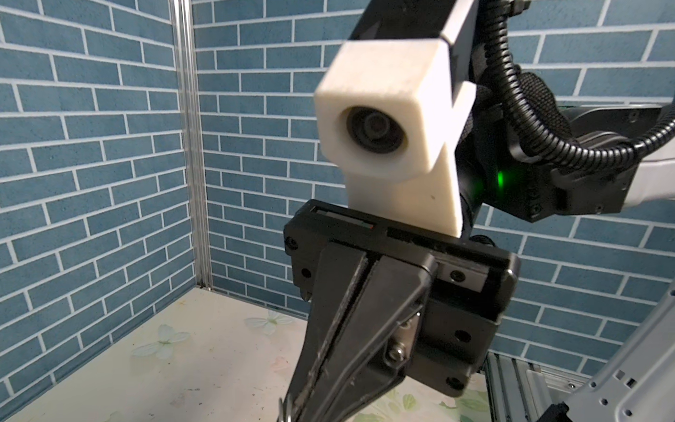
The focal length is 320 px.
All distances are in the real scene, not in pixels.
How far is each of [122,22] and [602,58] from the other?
780mm

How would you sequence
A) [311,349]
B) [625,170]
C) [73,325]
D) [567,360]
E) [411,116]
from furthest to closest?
[567,360], [73,325], [625,170], [311,349], [411,116]

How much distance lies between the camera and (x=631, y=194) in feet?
0.687

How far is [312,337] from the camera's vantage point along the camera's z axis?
0.116 m

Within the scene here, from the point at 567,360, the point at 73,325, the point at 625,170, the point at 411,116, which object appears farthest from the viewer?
the point at 567,360

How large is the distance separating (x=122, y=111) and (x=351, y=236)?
2.140 feet

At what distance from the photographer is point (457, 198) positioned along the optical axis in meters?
0.138

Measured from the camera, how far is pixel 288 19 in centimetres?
66.8

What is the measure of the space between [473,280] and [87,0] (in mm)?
704

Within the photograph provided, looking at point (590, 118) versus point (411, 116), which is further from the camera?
point (590, 118)

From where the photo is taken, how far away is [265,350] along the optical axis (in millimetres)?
628

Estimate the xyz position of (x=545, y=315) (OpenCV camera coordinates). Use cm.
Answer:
(39.3, 19.4, 67.7)

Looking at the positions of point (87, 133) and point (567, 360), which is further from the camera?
point (567, 360)

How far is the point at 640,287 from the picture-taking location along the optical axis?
0.626 meters

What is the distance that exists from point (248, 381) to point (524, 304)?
553mm

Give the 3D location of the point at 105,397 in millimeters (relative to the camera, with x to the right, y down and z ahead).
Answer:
(-400, 299, 464)

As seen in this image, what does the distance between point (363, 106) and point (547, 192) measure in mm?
154

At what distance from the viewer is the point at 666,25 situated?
543 mm

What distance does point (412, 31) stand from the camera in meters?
0.099

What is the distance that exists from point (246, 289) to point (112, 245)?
1.222ft

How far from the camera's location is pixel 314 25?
0.659 metres

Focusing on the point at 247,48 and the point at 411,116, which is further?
the point at 247,48

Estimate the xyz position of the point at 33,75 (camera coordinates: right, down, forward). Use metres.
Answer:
(-0.459, -0.193, 0.445)
